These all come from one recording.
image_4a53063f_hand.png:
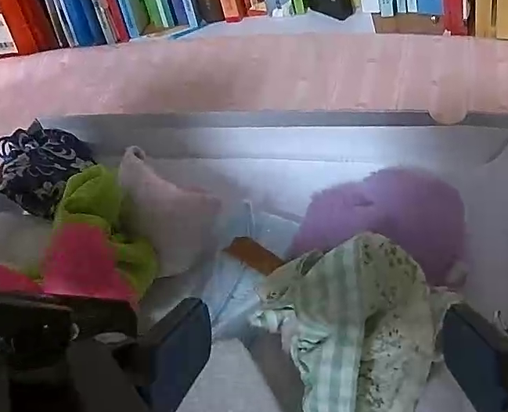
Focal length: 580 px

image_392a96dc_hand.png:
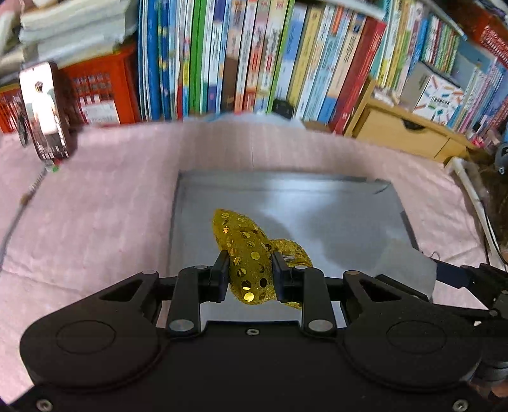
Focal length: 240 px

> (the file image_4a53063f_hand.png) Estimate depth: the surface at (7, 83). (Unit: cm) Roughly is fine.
49 centimetres
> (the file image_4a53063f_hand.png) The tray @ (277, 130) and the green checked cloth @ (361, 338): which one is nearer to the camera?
the green checked cloth
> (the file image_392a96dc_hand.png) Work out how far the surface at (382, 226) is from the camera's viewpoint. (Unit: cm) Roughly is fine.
30 centimetres
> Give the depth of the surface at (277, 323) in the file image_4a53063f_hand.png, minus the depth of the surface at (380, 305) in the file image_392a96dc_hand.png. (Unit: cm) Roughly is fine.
14 centimetres
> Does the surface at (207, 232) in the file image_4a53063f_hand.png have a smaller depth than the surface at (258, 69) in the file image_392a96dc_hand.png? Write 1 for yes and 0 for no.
1
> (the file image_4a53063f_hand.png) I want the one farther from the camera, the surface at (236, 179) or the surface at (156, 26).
the surface at (156, 26)
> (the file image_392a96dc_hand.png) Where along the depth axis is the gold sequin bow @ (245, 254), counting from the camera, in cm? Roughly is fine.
14 centimetres
